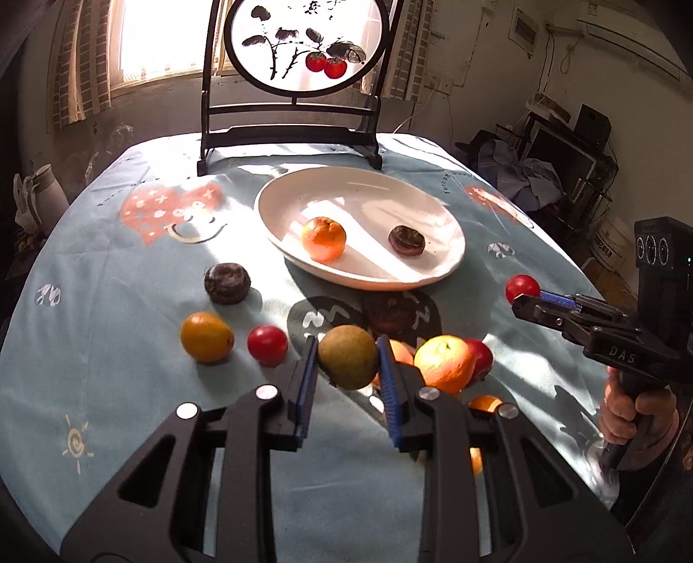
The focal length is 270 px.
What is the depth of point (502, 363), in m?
0.222
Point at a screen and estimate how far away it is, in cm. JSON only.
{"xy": [303, 47], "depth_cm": 35.1}
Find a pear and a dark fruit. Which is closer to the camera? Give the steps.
Pear: at (348, 363), depth ~ 10.4 cm
Dark fruit: at (408, 240), depth ~ 29.1 cm
Compare the depths: 10.4 < 29.1
Closer to the camera: pear
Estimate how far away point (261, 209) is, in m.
0.277
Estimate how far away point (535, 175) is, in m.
1.003
